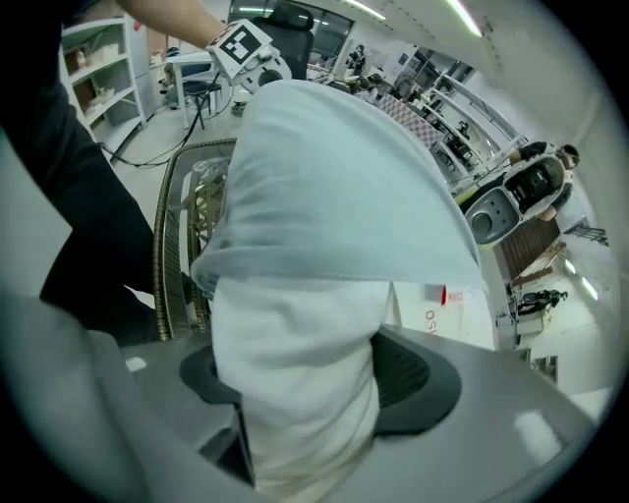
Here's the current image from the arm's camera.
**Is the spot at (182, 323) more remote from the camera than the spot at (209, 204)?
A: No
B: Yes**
A

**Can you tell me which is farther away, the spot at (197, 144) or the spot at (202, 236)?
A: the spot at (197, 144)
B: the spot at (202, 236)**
A

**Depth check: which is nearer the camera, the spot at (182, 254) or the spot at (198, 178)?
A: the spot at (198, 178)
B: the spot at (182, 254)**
B

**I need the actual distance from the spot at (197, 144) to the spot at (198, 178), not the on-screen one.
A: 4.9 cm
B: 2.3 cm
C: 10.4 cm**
C

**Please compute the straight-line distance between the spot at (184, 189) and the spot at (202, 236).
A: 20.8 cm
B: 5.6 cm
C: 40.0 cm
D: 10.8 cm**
D

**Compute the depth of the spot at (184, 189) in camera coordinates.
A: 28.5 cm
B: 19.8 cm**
B

